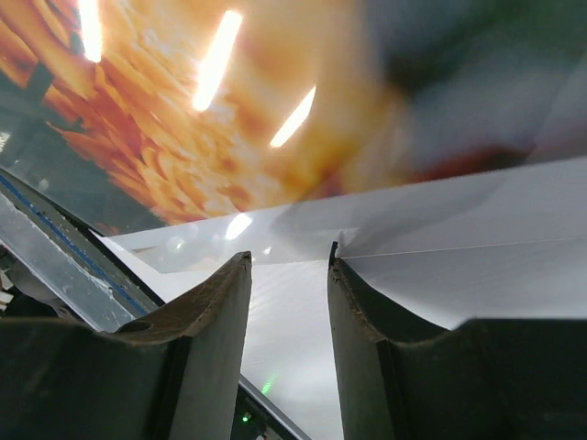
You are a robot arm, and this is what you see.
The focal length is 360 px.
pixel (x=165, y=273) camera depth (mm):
277
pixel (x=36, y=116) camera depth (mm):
177
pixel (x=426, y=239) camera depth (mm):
111
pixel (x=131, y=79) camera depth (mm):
122
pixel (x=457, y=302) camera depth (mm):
121
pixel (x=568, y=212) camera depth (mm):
83
